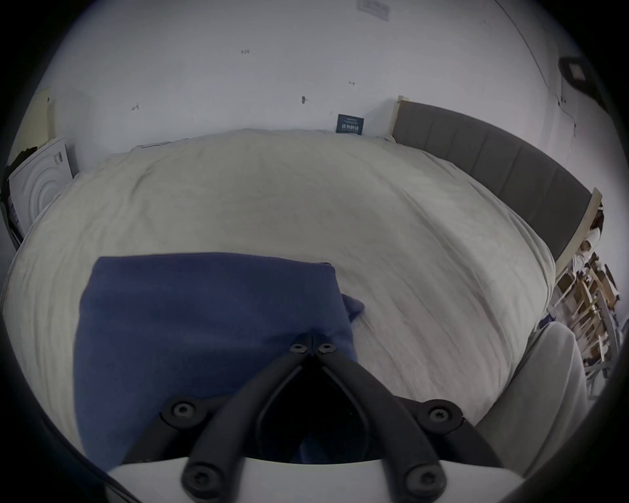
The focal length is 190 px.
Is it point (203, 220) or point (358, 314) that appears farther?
point (203, 220)

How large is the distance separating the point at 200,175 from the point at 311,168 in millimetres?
219

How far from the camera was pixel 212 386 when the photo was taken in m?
0.087

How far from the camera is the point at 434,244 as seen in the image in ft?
0.764

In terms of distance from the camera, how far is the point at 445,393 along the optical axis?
0.098 meters

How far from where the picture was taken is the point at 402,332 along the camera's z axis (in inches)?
5.45

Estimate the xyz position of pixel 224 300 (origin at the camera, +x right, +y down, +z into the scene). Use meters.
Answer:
(-0.063, 0.033, 0.117)

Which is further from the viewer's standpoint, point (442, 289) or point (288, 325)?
point (442, 289)

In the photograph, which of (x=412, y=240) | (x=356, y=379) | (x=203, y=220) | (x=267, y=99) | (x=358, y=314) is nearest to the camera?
(x=356, y=379)

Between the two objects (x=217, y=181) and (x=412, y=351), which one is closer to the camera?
(x=412, y=351)

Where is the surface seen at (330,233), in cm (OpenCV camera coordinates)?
(1.8, -2.2, 21.6)

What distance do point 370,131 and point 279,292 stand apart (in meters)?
1.261

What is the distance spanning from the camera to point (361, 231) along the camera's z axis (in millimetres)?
227

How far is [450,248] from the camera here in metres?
0.230

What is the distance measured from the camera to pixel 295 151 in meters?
0.435

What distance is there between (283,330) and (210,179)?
288 mm

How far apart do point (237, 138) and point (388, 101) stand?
3.218ft

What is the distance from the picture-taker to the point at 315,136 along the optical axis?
66.8 cm

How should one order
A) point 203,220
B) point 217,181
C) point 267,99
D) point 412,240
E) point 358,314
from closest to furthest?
point 358,314, point 203,220, point 412,240, point 217,181, point 267,99

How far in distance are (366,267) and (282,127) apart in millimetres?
1018

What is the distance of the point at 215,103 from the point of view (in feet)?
2.195

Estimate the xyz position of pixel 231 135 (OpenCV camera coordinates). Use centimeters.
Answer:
(-35.5, -50.1, 64.3)
